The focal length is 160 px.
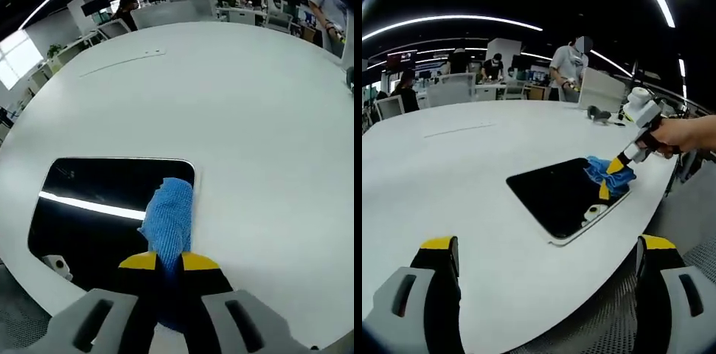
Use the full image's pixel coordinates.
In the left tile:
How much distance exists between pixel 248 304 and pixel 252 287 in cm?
7.8

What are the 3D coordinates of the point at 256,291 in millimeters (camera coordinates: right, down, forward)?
(74, 99, 103)

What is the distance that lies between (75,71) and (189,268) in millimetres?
697

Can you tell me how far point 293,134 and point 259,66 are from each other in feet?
0.661

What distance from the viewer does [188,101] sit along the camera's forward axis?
0.698ft

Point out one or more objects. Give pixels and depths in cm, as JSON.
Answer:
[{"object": "white table", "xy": [267, 148], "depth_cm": 16.2}]

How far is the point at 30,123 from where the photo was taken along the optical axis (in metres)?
0.315

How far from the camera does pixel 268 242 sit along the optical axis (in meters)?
0.121

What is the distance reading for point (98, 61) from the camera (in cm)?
40.2

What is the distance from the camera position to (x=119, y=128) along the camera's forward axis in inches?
8.17

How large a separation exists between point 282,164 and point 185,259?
0.473ft

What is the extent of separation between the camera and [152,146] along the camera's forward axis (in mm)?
182

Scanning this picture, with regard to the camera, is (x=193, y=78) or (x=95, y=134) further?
(x=193, y=78)

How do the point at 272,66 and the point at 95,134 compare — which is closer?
the point at 95,134

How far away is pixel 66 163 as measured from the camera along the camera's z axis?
7.60 inches

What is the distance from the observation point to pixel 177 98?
220 millimetres

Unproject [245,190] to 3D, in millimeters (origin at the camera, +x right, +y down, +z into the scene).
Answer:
(67, 13, 145)
